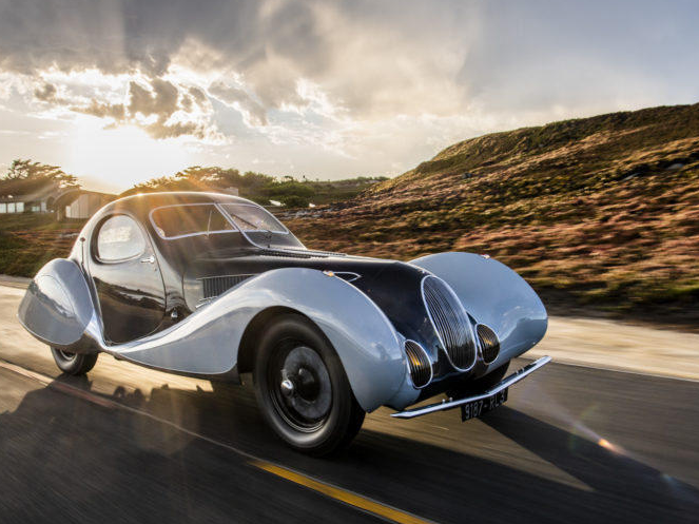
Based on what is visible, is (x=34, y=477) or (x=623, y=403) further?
(x=623, y=403)

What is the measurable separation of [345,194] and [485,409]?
69588mm

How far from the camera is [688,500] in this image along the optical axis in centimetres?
282

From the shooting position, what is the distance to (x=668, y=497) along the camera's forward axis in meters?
2.85

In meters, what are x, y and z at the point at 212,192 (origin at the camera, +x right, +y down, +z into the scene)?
(-1.24, -0.63, 5.43)

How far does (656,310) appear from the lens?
8656 millimetres

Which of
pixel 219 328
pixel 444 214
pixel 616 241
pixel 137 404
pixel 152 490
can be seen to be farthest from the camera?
pixel 444 214

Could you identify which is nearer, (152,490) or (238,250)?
(152,490)

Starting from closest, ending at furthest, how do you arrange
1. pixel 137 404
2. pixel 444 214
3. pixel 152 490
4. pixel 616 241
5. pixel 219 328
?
pixel 152 490, pixel 219 328, pixel 137 404, pixel 616 241, pixel 444 214

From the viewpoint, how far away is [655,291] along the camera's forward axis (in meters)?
9.32

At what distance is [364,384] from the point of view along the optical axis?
304cm

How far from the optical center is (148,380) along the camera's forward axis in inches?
210

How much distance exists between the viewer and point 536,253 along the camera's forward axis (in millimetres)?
14150

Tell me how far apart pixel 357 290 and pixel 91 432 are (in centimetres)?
215

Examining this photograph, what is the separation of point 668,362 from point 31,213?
76.3 meters

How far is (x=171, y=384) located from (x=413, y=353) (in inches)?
112

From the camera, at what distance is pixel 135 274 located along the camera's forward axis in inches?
191

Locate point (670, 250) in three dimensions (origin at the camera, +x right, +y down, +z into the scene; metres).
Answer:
(6.58, -0.23, 12.46)

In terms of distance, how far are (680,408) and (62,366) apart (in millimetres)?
5241

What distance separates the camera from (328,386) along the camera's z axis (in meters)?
3.36

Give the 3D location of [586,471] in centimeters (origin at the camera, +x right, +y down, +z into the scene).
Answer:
(125, 111, 316)

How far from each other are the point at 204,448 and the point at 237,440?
23cm

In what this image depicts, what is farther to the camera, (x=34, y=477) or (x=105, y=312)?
(x=105, y=312)
